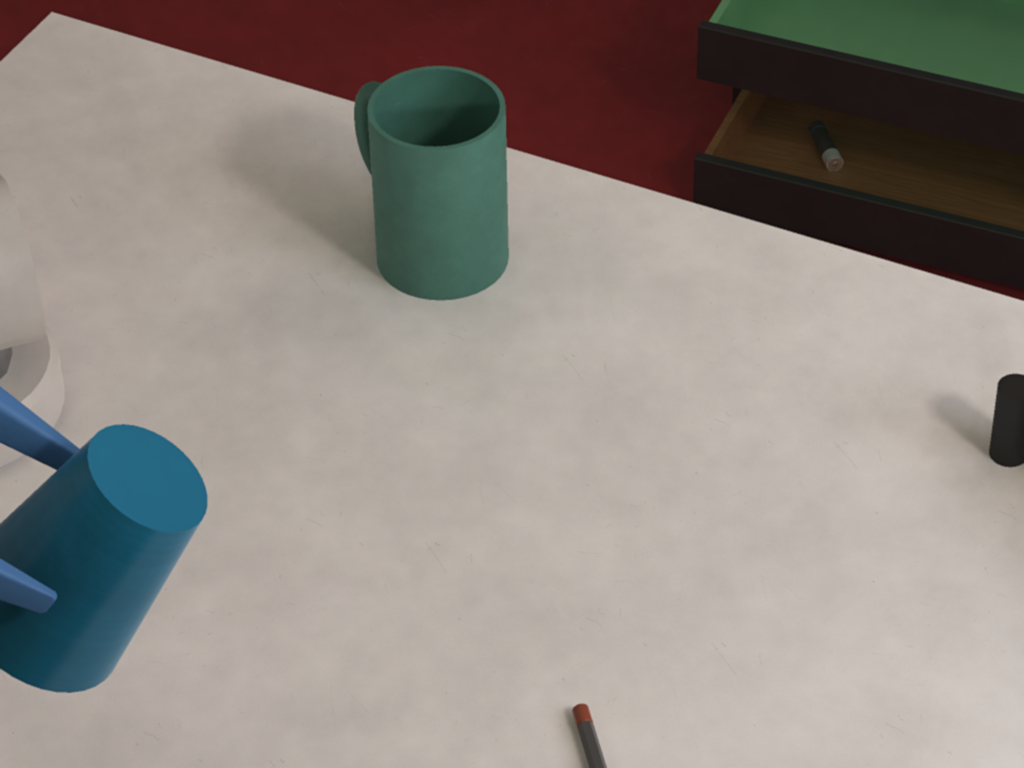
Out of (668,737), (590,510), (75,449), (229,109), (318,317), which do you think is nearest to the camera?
(75,449)

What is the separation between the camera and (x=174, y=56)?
1836 mm

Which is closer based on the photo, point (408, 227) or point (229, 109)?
point (408, 227)

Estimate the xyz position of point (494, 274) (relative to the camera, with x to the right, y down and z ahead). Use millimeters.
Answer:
(-10, -62, 1668)

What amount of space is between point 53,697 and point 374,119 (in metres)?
0.370

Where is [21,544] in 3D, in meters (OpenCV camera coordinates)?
(-0.198, 0.065, 1.196)

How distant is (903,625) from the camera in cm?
147.5

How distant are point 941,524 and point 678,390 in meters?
0.167

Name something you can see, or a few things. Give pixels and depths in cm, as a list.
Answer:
- mug (440, 187): 160.7 cm

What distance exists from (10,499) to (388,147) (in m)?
0.276

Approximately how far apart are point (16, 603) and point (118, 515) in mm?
55

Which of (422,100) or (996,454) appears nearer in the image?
(996,454)

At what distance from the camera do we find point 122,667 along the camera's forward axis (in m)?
1.464

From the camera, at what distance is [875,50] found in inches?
116.04

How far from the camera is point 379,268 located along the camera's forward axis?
5.511 ft

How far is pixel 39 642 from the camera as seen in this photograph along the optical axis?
1202mm

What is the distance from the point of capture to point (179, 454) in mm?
1212

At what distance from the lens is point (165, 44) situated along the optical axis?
3281 mm
